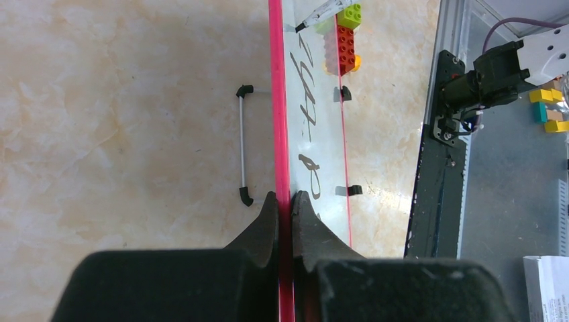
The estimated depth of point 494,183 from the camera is 60 centimeters.
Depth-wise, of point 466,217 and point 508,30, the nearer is point 466,217.
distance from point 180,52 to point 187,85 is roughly 4 centimeters
